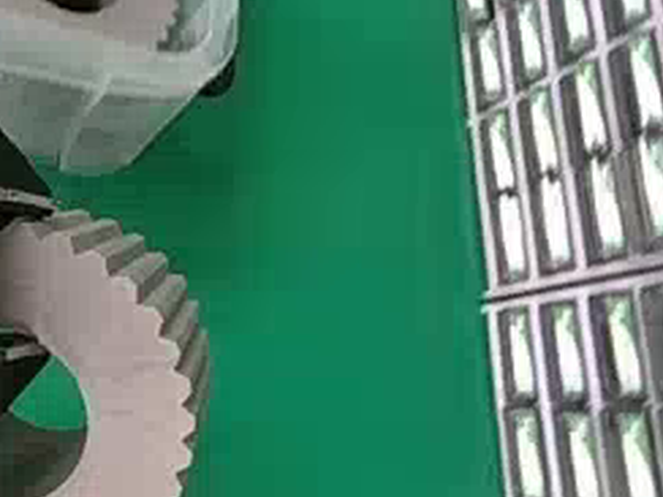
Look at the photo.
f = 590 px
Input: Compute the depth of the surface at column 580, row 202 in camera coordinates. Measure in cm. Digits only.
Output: 45.5
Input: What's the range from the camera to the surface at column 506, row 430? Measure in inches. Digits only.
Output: 18.8
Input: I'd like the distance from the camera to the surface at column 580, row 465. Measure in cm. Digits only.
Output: 42.4
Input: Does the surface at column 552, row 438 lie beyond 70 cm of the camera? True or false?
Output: false
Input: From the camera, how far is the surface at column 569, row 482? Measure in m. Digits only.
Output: 0.431
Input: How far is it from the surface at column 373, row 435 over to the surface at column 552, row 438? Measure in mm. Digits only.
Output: 136
